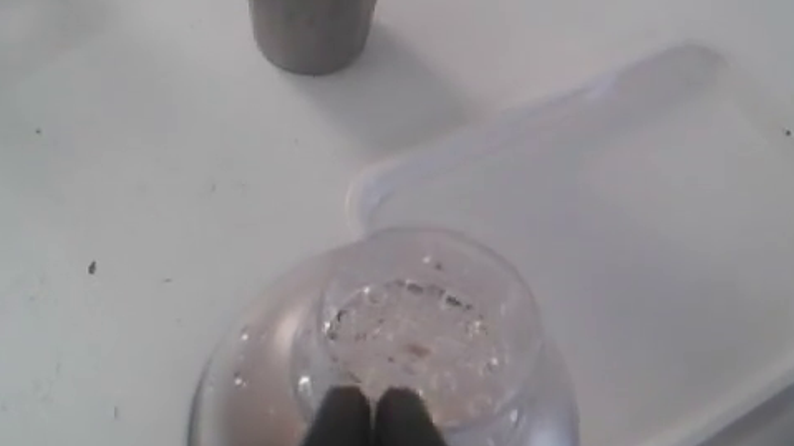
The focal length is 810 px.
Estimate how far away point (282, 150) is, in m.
0.40
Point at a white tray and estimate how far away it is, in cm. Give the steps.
Location: (700, 269)
Endpoints: (540, 103), (741, 415)
Size in the image = sqrt((741 - 540)**2 + (415 - 103)**2) = 371 px
Actual size ~ 17.6 cm
Distance from the camera = focal length * actual size / size in the image = 810 * 17.6 / 371 = 38.4 cm
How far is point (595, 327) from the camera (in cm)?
36.4
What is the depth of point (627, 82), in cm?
43.0
